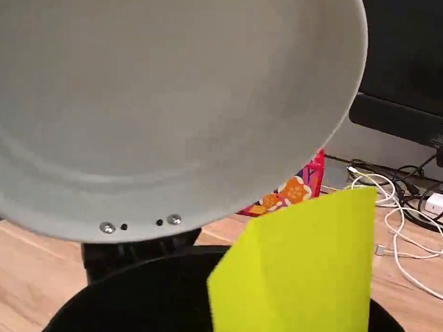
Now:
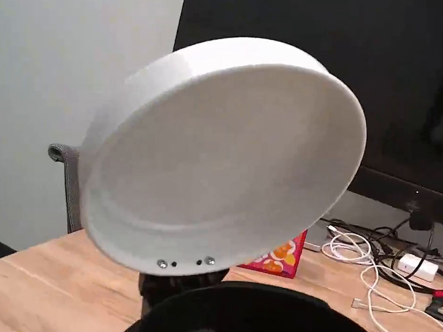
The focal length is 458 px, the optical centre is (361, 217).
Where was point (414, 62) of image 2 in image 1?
out of view
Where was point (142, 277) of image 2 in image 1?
[84, 247]
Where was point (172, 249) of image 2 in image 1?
[119, 207]
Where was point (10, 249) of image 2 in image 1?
hidden
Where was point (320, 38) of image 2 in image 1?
out of view
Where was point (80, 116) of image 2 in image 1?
hidden
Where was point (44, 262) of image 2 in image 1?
hidden
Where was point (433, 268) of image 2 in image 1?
out of view
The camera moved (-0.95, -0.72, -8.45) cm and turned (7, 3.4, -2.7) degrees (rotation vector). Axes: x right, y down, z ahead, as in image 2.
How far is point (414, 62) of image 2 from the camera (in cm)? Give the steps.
In image 1: out of view, so can't triangulate
Estimated depth ≈ 113.8 cm
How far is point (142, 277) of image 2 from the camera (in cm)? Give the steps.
In image 1: (84, 247)
Lens distortion: too large to triangulate
Estimated depth ≈ 29.8 cm
